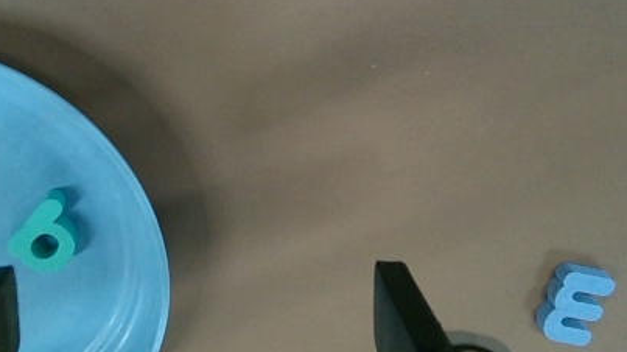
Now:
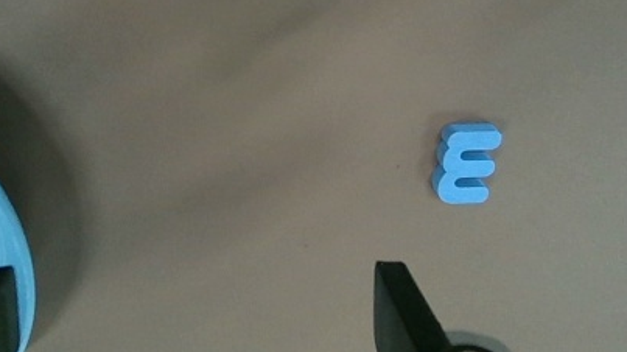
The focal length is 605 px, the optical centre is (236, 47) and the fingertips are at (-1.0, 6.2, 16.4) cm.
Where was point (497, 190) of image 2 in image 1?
[599, 336]
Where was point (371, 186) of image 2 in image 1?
[480, 306]
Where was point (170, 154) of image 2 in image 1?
[303, 230]
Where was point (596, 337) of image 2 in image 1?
out of view
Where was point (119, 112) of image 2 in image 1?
[268, 180]
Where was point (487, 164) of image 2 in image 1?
[595, 309]
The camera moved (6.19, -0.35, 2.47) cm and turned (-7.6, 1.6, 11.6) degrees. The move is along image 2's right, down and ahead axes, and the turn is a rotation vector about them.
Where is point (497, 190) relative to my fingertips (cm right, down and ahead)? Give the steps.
In image 1: (599, 336)
Lens distortion: small
Without the rotation = (599, 336) rotated by (7.6, -1.6, -11.6) degrees = (601, 169)
Parallax in x = 601 - 497 = 104 px
Pixels from centre = 601 - 236 = 365 px
Depth = (focal length * move right - pixels from centre * move ahead) / parallax = (605 * 6.19 - 365 * 2.47) / 104 = (3744.95 - 901.55) / 104 = 2843.4 / 104 = 27.3 cm
Right of the camera = (x - centre x) * depth / focal length = (497 - 236) * 27.3 / 605 = 11.8 cm
Down from the camera = (y - centre y) * depth / focal length = (190 - 47) * 27.3 / 605 = 6.5 cm
From the fingertips = (right, down, depth) - fingertips = (11.8, 6.5, 27.3) - (-1.0, 6.2, 16.4) = (12.8, 0.3, 10.9) cm
Between the fingers? no
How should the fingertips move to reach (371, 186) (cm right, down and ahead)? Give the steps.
In image 1: (480, 306)
Lens distortion: small
Without the rotation = (480, 306) rotated by (7.6, -1.6, -11.6) degrees = (488, 165)
Parallax in x = 488 - 371 = 117 px
Pixels from centre = 488 - 236 = 252 px
Depth = (focal length * move right - pixels from centre * move ahead) / parallax = (605 * 6.19 - 252 * 2.47) / 117 = (3744.95 - 622.44) / 117 = 3122.51 / 117 = 26.7 cm
Right of the camera = (x - centre x) * depth / focal length = (371 - 236) * 26.7 / 605 = 6.0 cm
Down from the camera = (y - centre y) * depth / focal length = (186 - 47) * 26.7 / 605 = 6.1 cm
From the fingertips = (right, down, depth) - fingertips = (6.0, 6.1, 26.7) - (-1.0, 6.2, 16.4) = (7.0, -0.1, 10.3) cm
Between the fingers? no
